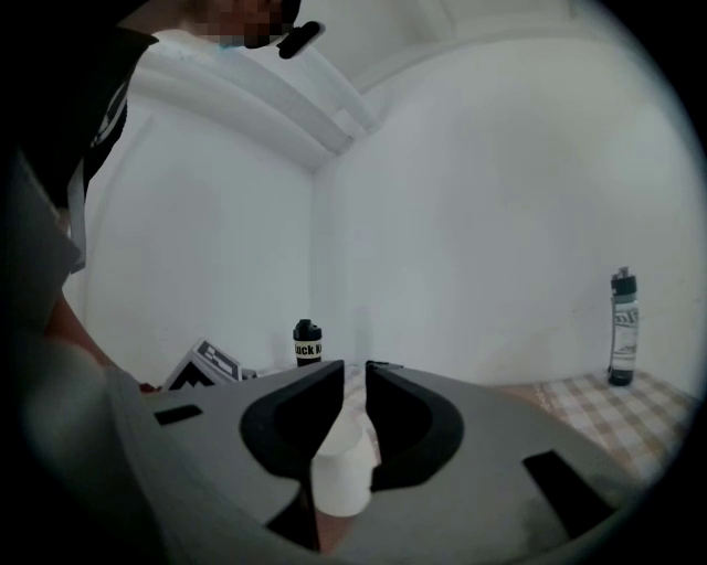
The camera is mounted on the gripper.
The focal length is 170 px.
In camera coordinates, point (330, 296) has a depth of 75.0 cm.
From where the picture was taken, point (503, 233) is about 36.5 cm away.
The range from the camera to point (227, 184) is 56.7 cm.
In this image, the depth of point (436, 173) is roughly 49.3 cm.
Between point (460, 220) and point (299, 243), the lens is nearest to point (460, 220).
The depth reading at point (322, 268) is 80.7 cm.
